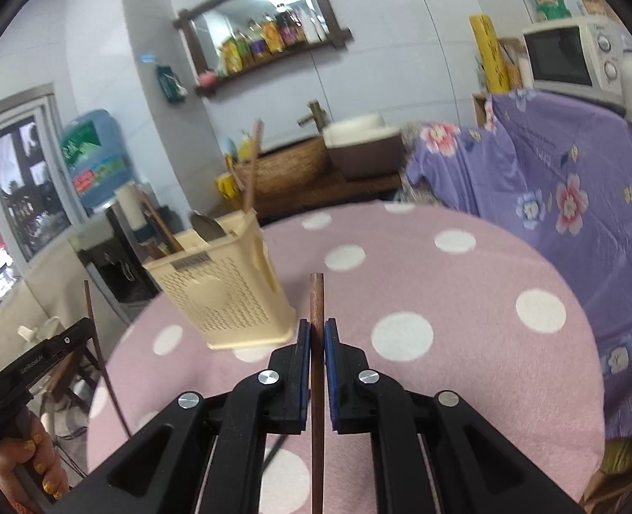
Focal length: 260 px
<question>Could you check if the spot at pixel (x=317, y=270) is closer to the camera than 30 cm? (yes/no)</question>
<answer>No</answer>
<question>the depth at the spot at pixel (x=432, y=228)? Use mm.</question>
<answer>About 425 mm</answer>
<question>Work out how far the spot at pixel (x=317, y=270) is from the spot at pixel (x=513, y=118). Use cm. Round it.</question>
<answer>About 88 cm</answer>
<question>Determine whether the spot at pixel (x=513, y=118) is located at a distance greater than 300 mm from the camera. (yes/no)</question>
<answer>Yes</answer>
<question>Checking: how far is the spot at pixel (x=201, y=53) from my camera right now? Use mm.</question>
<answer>About 896 mm</answer>
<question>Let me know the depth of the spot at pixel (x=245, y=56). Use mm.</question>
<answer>About 863 mm</answer>
